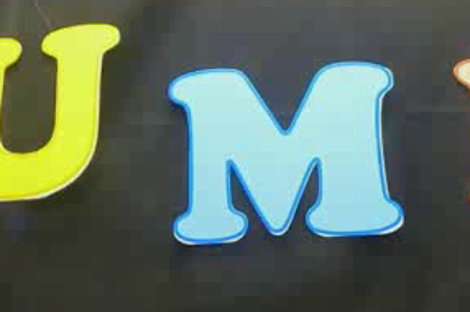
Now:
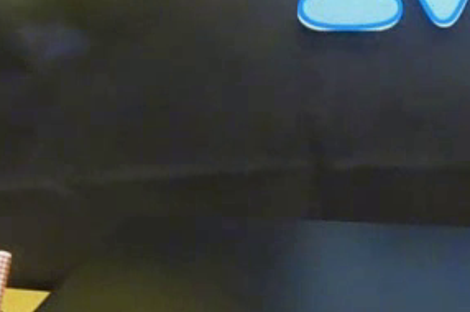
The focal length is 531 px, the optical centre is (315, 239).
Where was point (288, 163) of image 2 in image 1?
out of view
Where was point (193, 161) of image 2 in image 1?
out of view
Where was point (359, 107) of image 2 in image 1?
[219, 297]
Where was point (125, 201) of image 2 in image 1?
out of view
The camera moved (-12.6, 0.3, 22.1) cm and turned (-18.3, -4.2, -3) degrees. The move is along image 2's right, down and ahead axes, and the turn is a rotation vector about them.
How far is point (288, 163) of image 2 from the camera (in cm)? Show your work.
In image 1: out of view, so can't triangulate
Depth by eye ≈ 53.9 cm
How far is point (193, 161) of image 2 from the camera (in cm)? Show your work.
In image 1: out of view, so can't triangulate
Depth by eye ≈ 52.8 cm
